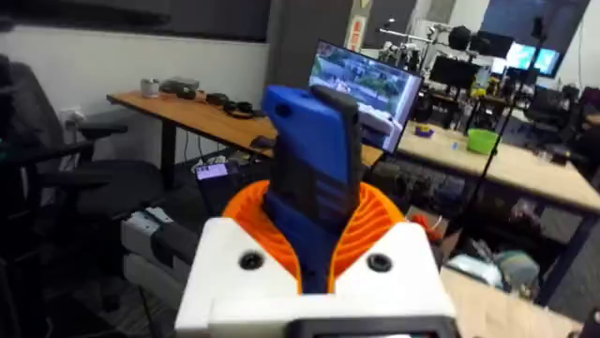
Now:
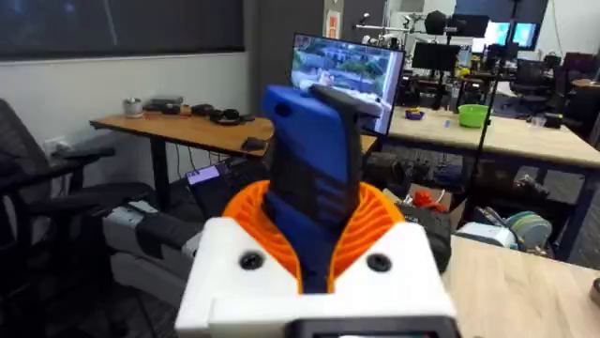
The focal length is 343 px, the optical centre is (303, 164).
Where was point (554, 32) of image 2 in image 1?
[577, 63]
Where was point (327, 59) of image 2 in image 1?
[347, 71]
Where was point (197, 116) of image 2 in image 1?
[211, 105]
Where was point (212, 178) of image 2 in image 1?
[220, 176]
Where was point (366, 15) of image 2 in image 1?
[391, 20]
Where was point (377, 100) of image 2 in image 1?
[389, 119]
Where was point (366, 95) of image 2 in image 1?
[378, 112]
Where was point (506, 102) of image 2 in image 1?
[518, 127]
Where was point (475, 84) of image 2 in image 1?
[489, 110]
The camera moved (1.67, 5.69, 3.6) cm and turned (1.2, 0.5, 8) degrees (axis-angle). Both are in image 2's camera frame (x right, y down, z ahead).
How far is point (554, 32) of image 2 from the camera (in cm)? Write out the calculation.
Match in image 1: (577, 63)
Lens distortion: small
Corrected for the turn = (577, 63) rotated by (-1.2, -0.5, -8) degrees = (554, 35)
Disparity in y = 35 - 32 = 3 px, too small to triangulate
Estimated depth: about 633.3 cm
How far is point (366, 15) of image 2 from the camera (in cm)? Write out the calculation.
Match in image 1: (391, 20)
Lens distortion: small
Corrected for the turn = (391, 20) rotated by (-1.2, -0.5, -8) degrees = (367, 18)
Disparity in y = 18 - 15 = 3 px, too small to triangulate
Estimated depth: about 594.5 cm
